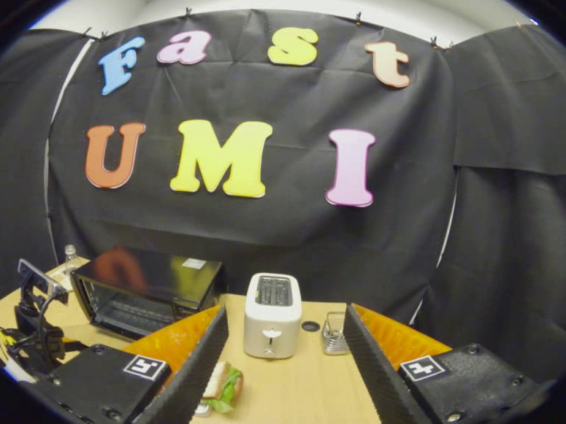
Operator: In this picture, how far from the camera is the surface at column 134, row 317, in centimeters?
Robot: Approximately 45 centimeters.
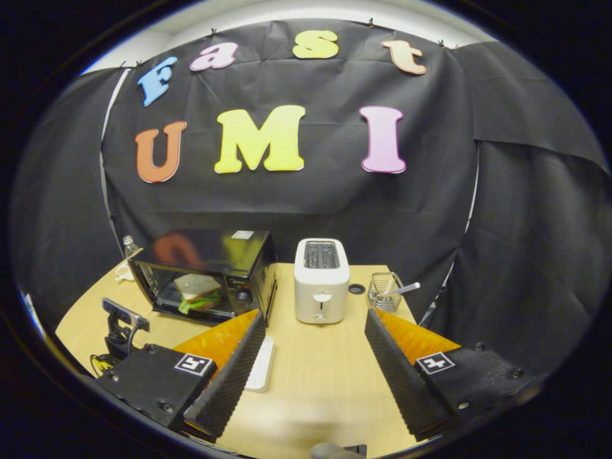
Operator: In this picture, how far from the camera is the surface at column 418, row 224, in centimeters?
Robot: Approximately 73 centimeters.
